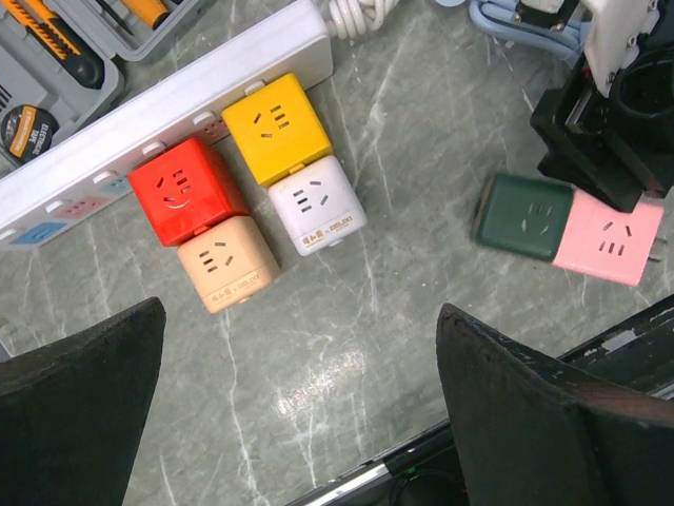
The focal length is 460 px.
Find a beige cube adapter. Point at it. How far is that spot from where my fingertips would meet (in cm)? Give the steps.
Where the fingertips would meet: at (300, 309), depth ~ 14.9 cm
Beige cube adapter: at (232, 268), depth ~ 33.8 cm
Ahead = object depth - fingertip depth = 33.8 - 14.9 = 18.9 cm
Right of the fingertips ~ -5.8 cm
Down from the fingertips ~ -0.8 cm
Total distance = sqrt(ahead**2 + right**2 + down**2) = sqrt(18.9**2 + (-5.8)**2 + (-0.8)**2) = 19.8 cm
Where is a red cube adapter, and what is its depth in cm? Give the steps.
Pixel: (187, 194)
Edges: (166, 152), (206, 229)
Size in the image = sqrt((206 - 166)**2 + (229 - 152)**2) = 87 px
True size ~ 6.2 cm
Depth = focal length * true size / size in the image = 460 * 6.2 / 87 = 32.8 cm
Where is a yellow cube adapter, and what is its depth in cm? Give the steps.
Pixel: (278, 132)
Edges: (256, 92), (298, 170)
Size in the image = sqrt((298 - 256)**2 + (170 - 92)**2) = 89 px
True size ~ 6.1 cm
Depth = focal length * true size / size in the image = 460 * 6.1 / 89 = 31.5 cm
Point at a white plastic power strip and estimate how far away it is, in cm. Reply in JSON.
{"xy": [70, 183], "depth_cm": 31.1}
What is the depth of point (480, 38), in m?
0.367
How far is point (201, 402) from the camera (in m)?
0.415
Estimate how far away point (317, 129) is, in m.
0.316
